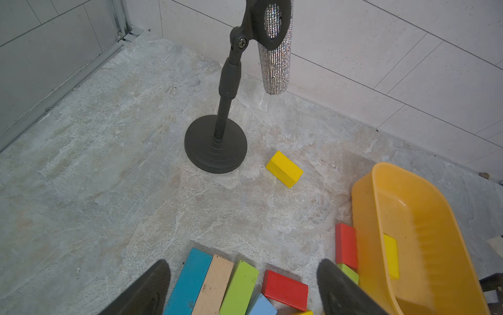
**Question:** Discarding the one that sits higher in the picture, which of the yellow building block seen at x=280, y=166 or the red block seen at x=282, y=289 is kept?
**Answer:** The red block.

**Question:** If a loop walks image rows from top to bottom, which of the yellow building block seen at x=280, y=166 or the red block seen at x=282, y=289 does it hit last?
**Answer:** The red block.

